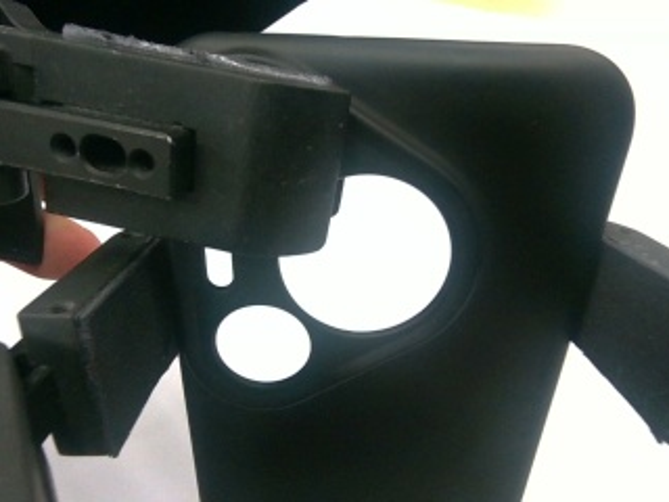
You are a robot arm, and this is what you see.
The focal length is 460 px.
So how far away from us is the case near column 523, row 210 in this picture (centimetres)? It's roughly 7.9cm from the lens.
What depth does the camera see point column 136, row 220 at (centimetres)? Close to 6.0cm.
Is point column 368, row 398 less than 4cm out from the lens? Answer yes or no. no
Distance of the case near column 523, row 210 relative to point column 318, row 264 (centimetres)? About 19.5cm.
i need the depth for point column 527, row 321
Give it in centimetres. About 8.7cm from the camera.
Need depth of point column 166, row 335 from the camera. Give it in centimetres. Roughly 8.8cm.
